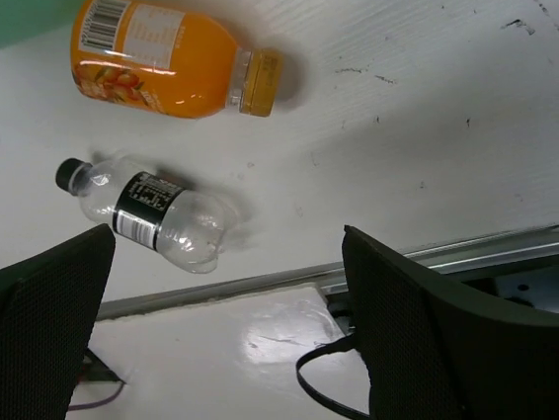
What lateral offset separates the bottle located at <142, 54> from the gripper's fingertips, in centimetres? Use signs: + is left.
4.8
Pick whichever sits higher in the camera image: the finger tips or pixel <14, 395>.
the finger tips
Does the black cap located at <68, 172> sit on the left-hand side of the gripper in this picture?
yes
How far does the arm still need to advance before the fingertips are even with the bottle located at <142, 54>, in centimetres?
10.3
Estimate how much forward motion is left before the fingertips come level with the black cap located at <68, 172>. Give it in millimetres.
132
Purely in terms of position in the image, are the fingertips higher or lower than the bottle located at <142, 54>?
lower
